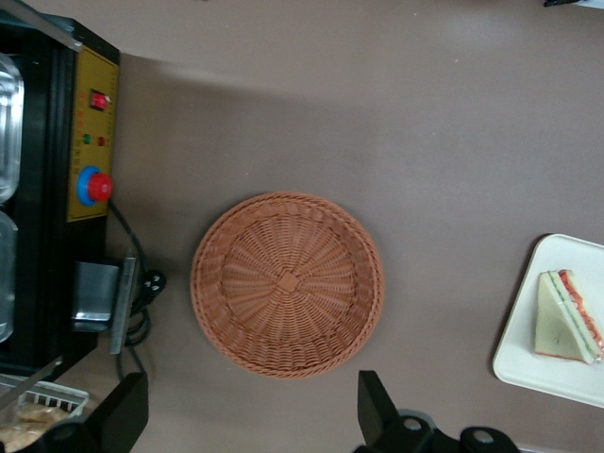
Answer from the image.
> Distance of the surface at column 254, row 310 from the lens?
A: 23.6 inches
B: 46.5 inches
A
> How far away from the viewer does the tray seen at column 529, row 364 sit?
A: 24.4 inches
B: 5.3 inches
C: 52.2 inches
D: 11.4 inches
A
> If I'm looking through this camera, how far away is the surface at column 199, row 58?
A: 80.1 inches
B: 11.6 inches
C: 22.0 inches
D: 42.0 inches
C
> Identify the one closer to the camera: the sandwich seen at column 569, row 318 or the surface at column 128, row 390.
A: the surface at column 128, row 390
B: the sandwich seen at column 569, row 318
A
> distance from camera to the basket seen at column 287, row 285?
A: 23.2 inches
B: 35.8 inches
A
> Judging from the image, how far is the surface at column 34, row 394 from the tray seen at column 529, row 364?
A: 68.5 inches
B: 47.8 inches
C: 23.3 inches
D: 33.4 inches
D
> From the camera, how far is the surface at column 588, row 255?
A: 6.5 inches
B: 3.4 inches
C: 23.3 inches
D: 12.3 inches
C
> What depth would a depth sensor at the camera report for the surface at column 561, row 187?
A: 22.8 inches
B: 6.3 inches
C: 12.0 inches
A
